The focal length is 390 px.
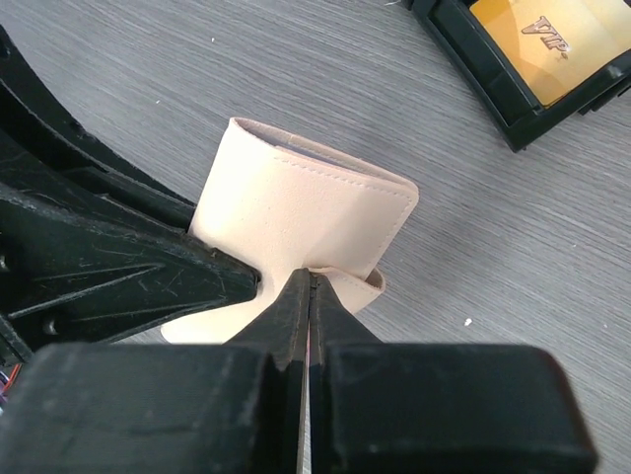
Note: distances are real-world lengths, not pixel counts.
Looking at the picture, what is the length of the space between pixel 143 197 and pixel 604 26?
28.3cm

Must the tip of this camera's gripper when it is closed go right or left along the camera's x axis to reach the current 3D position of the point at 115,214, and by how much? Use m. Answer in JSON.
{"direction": "left", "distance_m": 0.062}

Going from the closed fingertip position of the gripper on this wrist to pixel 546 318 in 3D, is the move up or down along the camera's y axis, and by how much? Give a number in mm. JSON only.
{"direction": "down", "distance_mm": 35}

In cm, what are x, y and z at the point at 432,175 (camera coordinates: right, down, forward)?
(8.2, -4.3, 27.4)

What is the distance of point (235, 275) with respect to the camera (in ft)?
0.46

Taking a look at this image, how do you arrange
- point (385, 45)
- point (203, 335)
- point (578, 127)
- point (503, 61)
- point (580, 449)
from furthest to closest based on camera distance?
point (385, 45) → point (578, 127) → point (503, 61) → point (203, 335) → point (580, 449)

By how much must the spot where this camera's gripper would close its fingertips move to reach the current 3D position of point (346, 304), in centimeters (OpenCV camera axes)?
(1.5, 1.1, 1.4)

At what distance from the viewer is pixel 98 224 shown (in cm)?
11.7

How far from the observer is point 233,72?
0.32m

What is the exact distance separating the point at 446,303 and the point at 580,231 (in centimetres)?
9.7

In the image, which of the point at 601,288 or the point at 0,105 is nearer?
the point at 0,105

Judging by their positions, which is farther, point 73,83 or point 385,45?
point 73,83

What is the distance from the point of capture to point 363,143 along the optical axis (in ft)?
0.95

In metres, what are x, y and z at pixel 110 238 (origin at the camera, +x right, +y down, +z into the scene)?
(-0.066, 0.001, 0.123)

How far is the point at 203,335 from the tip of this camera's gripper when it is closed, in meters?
0.06

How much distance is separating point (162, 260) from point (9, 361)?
6.1 centimetres

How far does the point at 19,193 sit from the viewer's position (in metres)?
0.10

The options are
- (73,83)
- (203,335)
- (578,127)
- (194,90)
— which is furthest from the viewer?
(73,83)

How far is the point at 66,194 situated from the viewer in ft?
0.38

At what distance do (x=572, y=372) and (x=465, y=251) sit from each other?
10.0 cm

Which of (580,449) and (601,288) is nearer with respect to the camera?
(580,449)

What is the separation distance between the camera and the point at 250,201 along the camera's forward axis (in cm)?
12.8

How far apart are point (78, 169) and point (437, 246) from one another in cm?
21.9

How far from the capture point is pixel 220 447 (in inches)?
1.20

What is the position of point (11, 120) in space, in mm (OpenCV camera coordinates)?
(-96, -36, 120)

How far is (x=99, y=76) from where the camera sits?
36.0cm

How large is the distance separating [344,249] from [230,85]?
9.14 inches
